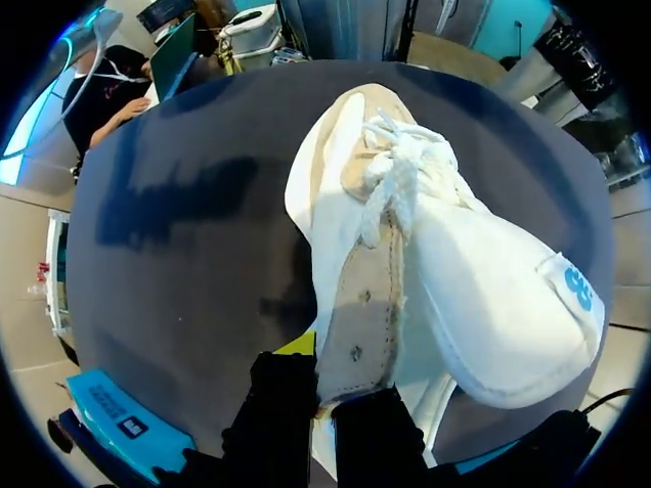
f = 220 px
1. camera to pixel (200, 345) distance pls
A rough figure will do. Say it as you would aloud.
twenty-two centimetres
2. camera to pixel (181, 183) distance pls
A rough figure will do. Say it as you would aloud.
twenty-five centimetres
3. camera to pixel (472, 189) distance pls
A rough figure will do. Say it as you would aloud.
twenty-one centimetres
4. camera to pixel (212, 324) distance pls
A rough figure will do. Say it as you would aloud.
twenty-two centimetres
